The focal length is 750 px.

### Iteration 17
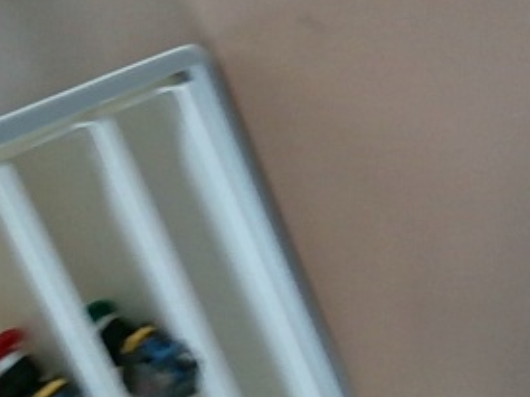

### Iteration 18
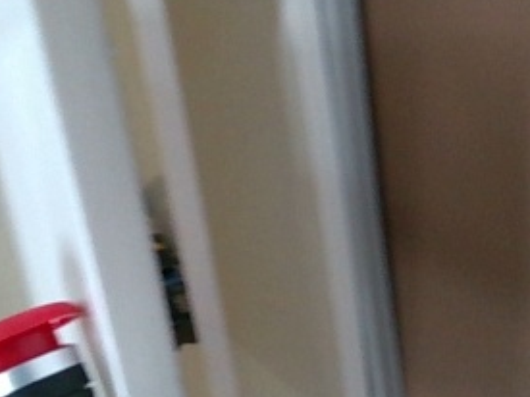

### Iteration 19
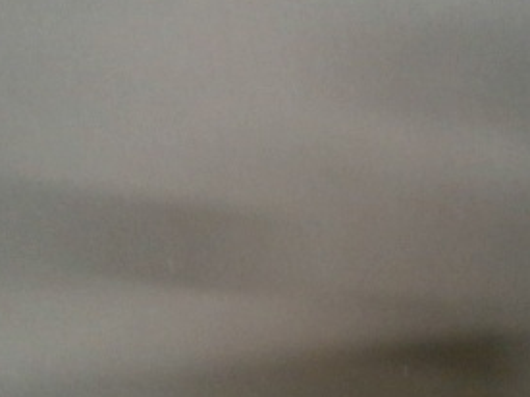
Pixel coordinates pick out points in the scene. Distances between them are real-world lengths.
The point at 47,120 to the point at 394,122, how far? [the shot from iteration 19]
11.4 centimeters.
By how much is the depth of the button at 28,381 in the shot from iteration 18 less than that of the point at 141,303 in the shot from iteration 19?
10.6 centimeters.
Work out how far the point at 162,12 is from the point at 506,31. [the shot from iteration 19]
10.8 centimeters.
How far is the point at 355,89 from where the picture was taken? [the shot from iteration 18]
31.6 centimeters.
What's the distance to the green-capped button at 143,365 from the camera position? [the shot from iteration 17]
42.6 centimeters.
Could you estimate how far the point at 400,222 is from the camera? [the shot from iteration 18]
32.7 centimeters.
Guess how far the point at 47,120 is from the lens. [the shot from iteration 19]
24.7 centimeters.
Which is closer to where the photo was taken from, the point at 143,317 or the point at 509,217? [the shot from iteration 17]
The point at 509,217.
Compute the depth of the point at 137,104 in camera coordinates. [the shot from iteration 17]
43.0 centimeters.
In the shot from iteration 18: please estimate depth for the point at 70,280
18.0 centimeters.
